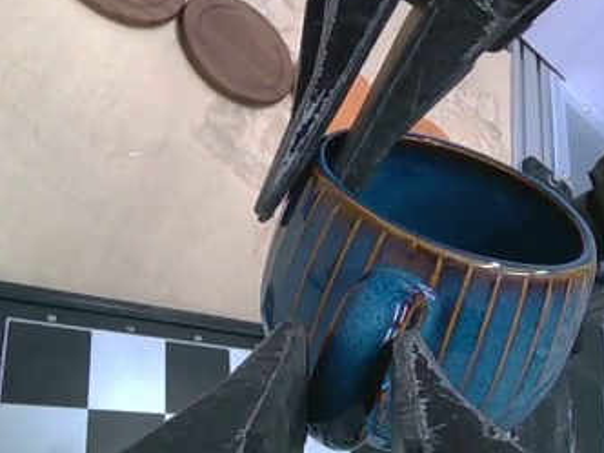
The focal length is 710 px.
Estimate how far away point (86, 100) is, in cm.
39.2
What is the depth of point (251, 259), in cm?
42.4
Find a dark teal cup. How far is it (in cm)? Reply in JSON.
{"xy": [435, 266], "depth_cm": 15.6}
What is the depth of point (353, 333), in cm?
13.7
